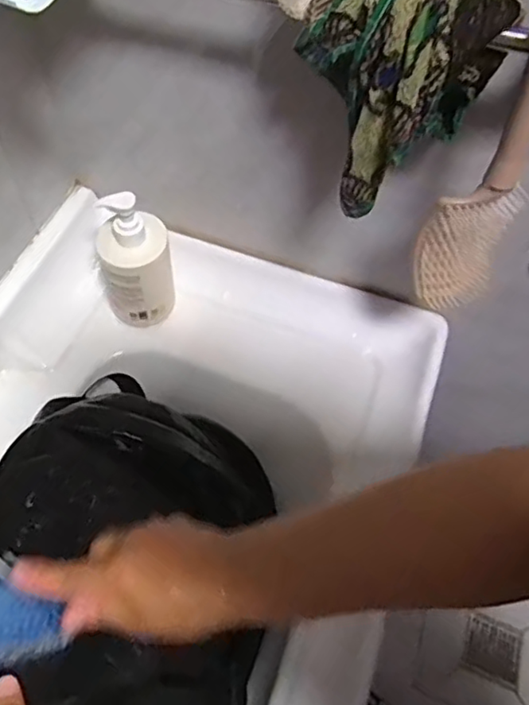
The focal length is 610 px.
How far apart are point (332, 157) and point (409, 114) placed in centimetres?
20.8

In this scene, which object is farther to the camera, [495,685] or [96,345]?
[495,685]

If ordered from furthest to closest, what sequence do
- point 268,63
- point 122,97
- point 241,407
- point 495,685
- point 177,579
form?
1. point 495,685
2. point 241,407
3. point 122,97
4. point 268,63
5. point 177,579

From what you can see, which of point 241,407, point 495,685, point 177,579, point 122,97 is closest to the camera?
point 177,579

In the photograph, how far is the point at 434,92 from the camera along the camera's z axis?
38.2 centimetres

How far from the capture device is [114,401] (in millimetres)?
613

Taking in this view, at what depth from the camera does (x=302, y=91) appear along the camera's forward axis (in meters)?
0.528

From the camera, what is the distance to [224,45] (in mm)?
511

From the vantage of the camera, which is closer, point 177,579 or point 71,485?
point 177,579

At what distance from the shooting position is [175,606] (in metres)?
0.409

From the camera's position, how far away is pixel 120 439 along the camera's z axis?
58.6 centimetres

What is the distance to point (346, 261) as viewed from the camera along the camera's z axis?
0.701 meters

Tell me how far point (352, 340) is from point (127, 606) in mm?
396

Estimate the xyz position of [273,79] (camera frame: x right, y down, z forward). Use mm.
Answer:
(8, -247, 528)

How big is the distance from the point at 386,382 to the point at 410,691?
81.0 cm

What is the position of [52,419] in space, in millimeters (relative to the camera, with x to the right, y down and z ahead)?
(-196, 59, 567)

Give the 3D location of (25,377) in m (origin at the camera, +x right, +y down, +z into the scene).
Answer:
(-0.274, 0.027, 0.694)

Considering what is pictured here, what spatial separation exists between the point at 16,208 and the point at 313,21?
1.393 ft

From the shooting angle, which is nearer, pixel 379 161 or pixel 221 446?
pixel 379 161

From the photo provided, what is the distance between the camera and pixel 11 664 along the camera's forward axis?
412 millimetres

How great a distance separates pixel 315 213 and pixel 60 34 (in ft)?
1.047

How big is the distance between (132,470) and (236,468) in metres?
0.108

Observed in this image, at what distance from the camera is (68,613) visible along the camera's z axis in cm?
42.5
